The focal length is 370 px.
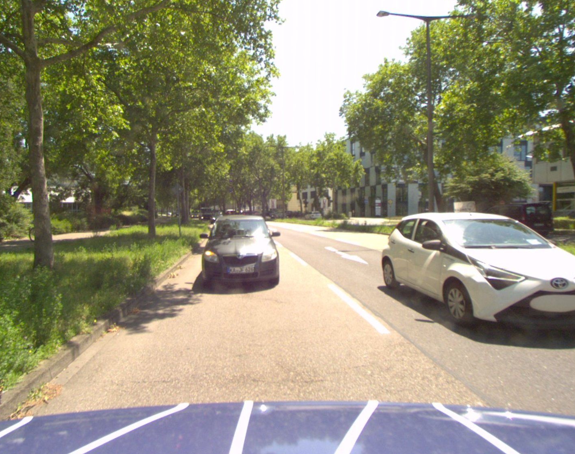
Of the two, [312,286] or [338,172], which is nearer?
[312,286]

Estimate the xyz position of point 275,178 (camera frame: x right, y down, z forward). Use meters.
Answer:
(-2.35, -8.14, 61.58)

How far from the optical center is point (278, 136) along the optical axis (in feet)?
204

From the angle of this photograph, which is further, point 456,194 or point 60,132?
point 456,194

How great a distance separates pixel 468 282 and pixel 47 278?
26.4 feet

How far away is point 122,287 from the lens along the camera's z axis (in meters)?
6.63

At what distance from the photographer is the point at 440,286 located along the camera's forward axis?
538cm

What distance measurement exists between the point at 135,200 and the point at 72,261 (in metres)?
42.6

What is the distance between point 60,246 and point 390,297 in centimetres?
1435

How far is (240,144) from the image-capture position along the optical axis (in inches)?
1426

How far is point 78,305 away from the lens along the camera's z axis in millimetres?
5880

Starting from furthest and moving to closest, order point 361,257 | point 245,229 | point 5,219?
point 5,219
point 361,257
point 245,229

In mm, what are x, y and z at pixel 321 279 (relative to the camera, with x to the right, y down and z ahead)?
(786, 1299, 9294)

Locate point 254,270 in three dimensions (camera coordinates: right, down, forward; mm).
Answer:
(-678, 843, 7068)

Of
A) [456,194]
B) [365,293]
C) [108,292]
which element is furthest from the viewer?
[456,194]

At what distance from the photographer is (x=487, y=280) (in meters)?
5.05

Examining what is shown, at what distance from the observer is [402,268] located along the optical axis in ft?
21.7

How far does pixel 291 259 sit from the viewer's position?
13032 millimetres

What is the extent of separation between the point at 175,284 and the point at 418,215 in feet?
225

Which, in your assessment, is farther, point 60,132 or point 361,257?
point 60,132

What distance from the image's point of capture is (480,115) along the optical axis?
25.7 meters

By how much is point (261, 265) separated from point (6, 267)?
7875mm

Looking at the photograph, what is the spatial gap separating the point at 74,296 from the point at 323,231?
24784mm
